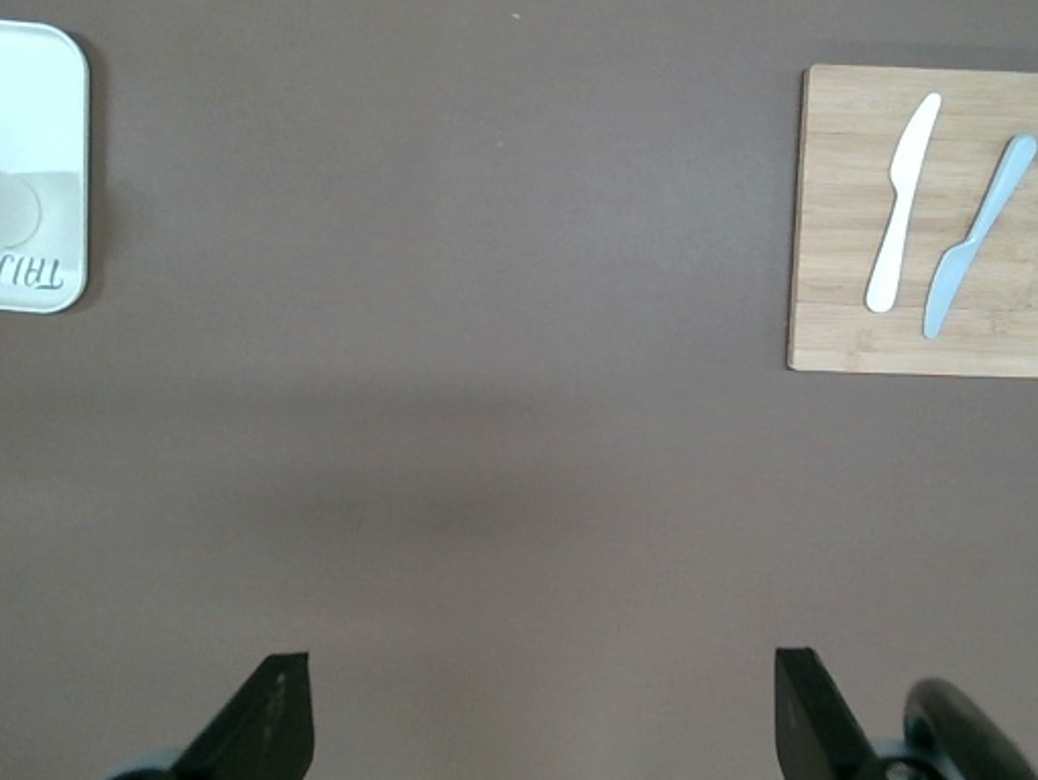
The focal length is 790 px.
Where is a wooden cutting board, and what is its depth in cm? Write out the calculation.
Pixel: (1026, 316)
Endpoints: (1000, 376), (1013, 74)
Size in the image = √((1013 - 1000)² + (376 - 74)²) = 302 px
Real size ≈ 23.9 cm
Distance from the camera = focal length · real size / size in the image = 790 · 23.9 / 302 = 62.5 cm
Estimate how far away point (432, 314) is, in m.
0.636
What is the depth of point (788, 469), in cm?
65.7
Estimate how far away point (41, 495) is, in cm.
64.9
